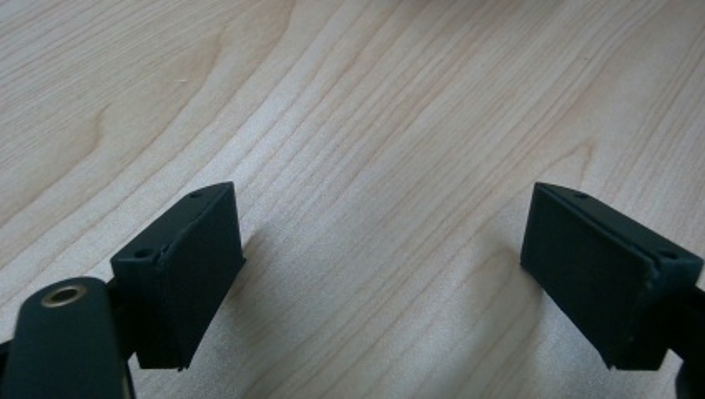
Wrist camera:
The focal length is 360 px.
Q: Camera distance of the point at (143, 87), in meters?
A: 0.130
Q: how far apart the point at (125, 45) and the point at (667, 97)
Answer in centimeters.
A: 20.2
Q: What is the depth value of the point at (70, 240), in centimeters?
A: 10.4
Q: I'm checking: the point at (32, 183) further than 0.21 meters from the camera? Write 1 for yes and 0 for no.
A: 0
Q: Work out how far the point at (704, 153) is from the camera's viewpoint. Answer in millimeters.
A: 118
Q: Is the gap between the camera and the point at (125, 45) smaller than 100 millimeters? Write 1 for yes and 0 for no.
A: 0
